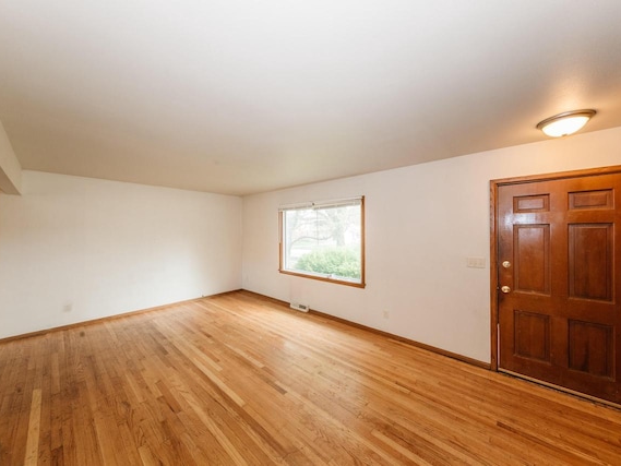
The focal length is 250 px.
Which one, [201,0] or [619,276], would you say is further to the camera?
[619,276]

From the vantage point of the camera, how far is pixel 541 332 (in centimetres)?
247

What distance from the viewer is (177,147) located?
102 inches

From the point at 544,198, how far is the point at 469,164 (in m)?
0.76

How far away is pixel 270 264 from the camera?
17.8ft

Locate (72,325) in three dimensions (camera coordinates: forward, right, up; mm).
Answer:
(3834, -3626, -1410)

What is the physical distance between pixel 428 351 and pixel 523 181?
217 cm

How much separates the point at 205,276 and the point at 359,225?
140 inches

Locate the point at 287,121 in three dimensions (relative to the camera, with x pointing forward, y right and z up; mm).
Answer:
(1993, -182, 887)

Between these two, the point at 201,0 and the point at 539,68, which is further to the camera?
the point at 539,68

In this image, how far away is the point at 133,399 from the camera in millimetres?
2212

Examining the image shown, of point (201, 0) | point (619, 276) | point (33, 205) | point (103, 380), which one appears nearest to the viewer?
point (201, 0)

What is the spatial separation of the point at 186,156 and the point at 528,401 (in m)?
4.15

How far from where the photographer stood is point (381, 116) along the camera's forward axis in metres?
1.92

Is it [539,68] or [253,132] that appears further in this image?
[253,132]

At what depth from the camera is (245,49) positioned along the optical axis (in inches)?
47.4

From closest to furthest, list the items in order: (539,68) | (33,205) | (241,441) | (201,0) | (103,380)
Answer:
(201,0), (539,68), (241,441), (103,380), (33,205)

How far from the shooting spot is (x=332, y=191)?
13.8 feet

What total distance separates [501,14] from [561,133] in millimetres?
1622

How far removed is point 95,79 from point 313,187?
11.0 feet

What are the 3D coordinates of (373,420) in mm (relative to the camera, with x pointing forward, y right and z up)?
(1961, 495, -1465)

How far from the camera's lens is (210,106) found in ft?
5.75

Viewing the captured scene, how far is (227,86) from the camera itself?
4.97 feet
